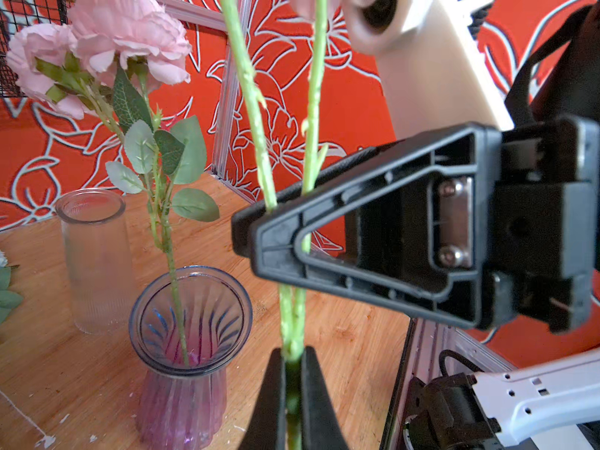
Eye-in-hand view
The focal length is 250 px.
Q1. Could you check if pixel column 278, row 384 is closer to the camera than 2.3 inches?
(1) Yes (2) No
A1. (2) No

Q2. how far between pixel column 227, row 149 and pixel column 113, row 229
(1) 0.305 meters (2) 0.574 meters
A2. (2) 0.574 meters

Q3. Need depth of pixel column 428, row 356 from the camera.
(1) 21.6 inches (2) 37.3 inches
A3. (1) 21.6 inches

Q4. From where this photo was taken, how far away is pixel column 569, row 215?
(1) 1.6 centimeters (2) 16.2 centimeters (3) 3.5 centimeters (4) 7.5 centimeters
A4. (4) 7.5 centimeters

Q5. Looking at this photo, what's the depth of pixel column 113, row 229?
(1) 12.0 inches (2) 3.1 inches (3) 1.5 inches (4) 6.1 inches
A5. (1) 12.0 inches

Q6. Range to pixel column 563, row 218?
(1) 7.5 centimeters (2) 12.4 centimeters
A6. (1) 7.5 centimeters

